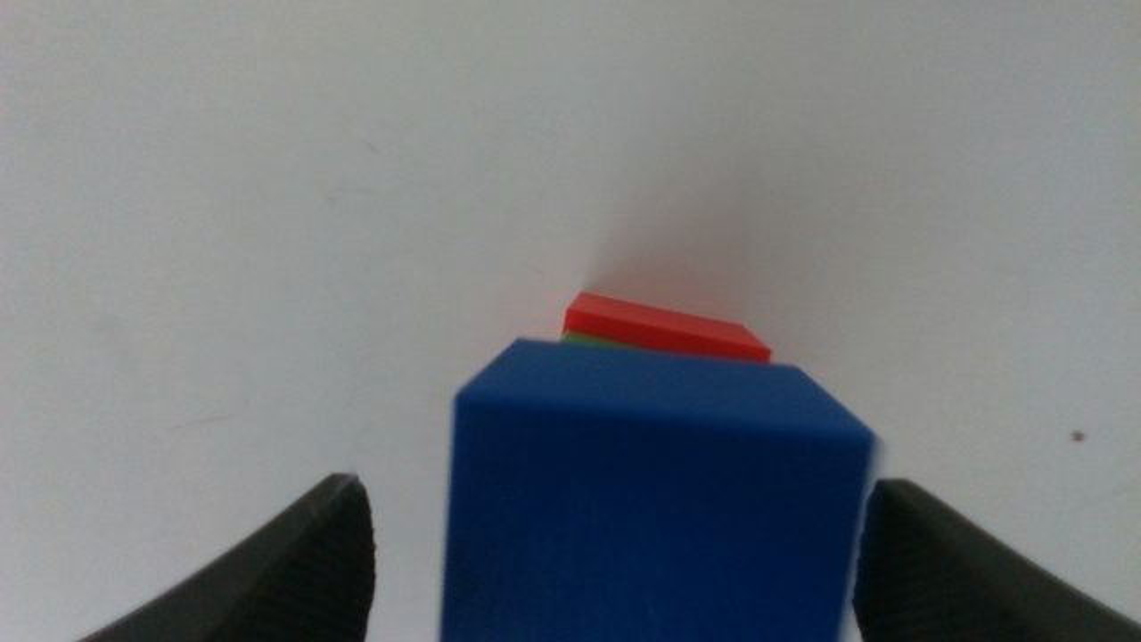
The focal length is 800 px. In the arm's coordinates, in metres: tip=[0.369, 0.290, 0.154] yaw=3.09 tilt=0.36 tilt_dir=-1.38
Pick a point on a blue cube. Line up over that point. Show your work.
Blue cube: at (660, 471)
Where the gripper would land: (608, 542)
Offset right in the image: about 0.007 m
Offset up in the image: about 0.010 m
Image right, in the arm's axes = (cos(yaw), sin(yaw)) = (cos(3.09), sin(3.09)) = (-0.999, 0.052)
Image up, in the arm's axes = (-sin(yaw), cos(yaw)) = (-0.052, -0.999)
Move = offset right * image right + offset up * image up = 0.007 * (-0.999, 0.052) + 0.010 * (-0.052, -0.999) = (-0.008, -0.010) m
Goal = tip + move = (0.369, 0.290) + (-0.008, -0.010) = (0.361, 0.280) m
Distance to move = sqrt((-0.008)^2 + (-0.010)^2) = 0.013 m
Lined up before the move (within 0.02 m)? 0.013 < 0.02, so yes
